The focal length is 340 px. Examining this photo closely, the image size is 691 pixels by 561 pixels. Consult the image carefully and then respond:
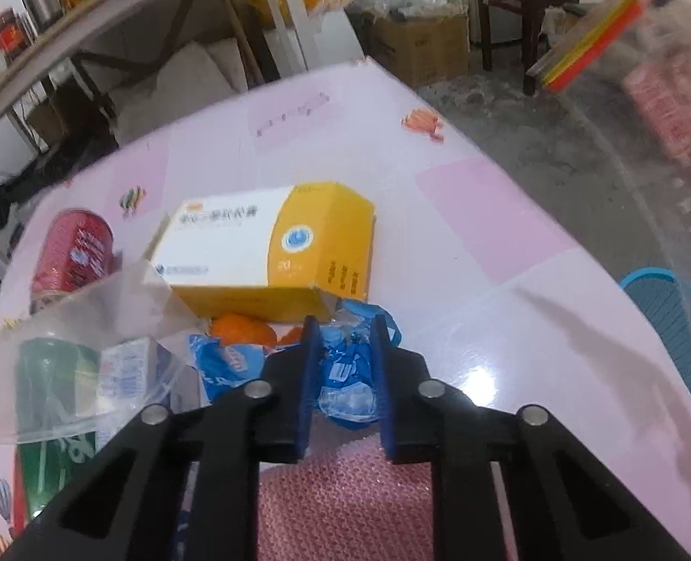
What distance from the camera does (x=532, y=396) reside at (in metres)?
0.127

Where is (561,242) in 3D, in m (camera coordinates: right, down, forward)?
(0.124, -0.018, 0.166)

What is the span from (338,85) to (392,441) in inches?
13.91

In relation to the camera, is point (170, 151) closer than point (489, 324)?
No

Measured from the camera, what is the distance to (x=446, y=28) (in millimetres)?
993

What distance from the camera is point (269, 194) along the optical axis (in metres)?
0.191

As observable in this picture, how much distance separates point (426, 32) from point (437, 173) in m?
1.172

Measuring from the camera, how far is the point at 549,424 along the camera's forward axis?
6.5 centimetres

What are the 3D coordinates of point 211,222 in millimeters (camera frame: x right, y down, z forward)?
(-80, -33, 191)

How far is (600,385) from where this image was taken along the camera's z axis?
4.67 inches

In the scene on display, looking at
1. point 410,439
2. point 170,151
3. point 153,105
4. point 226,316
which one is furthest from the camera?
point 153,105

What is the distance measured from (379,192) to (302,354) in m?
0.146

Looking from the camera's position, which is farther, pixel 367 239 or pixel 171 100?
pixel 171 100

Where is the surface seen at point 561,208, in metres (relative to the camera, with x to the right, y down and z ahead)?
(0.554, -0.169, 0.729)

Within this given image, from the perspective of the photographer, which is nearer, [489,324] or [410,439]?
[410,439]

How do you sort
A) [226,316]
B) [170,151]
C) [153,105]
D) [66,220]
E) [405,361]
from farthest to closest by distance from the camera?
[153,105] → [170,151] → [66,220] → [226,316] → [405,361]

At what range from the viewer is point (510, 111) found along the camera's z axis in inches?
38.72

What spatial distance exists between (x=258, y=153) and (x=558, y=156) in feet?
3.066

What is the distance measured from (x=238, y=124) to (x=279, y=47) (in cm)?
117.4

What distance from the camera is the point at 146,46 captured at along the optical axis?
1067 mm

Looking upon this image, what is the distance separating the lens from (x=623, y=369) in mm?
118

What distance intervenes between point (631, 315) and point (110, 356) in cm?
26.1

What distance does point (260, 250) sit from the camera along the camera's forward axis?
167 millimetres
